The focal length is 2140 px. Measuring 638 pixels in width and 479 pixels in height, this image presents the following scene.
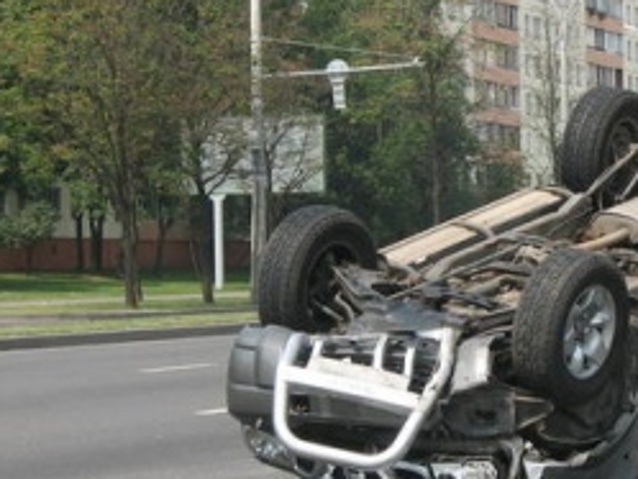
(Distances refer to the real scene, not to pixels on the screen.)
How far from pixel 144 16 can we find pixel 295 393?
134 ft

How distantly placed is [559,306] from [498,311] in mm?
508

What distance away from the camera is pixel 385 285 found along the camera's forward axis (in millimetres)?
10280

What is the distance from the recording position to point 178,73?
50.2m

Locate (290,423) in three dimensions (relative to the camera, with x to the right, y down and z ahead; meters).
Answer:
(-0.13, 0.84, 9.83)

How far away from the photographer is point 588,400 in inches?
368

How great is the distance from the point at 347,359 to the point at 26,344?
71.2ft

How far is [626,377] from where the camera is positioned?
9.60 meters

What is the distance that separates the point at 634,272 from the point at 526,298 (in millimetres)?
1254

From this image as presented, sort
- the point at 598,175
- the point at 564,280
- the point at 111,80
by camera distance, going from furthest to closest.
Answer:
the point at 111,80, the point at 598,175, the point at 564,280

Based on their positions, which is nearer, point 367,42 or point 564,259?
point 564,259

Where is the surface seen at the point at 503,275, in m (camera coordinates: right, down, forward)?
(0.89, 0.17, 10.30)

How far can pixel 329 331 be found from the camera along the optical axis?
10.2 m

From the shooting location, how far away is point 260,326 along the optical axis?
10.2m

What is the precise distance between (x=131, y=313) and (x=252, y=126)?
10.2 meters

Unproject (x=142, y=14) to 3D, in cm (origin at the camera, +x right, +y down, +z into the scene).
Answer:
(-406, -519, 4976)

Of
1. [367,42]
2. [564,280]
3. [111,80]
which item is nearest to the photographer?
[564,280]

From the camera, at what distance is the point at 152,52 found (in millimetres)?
49958

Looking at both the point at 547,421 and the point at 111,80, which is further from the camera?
the point at 111,80

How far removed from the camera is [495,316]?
954 centimetres

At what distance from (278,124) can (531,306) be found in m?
47.6

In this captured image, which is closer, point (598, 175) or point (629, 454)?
point (629, 454)

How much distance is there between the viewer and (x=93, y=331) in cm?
3330
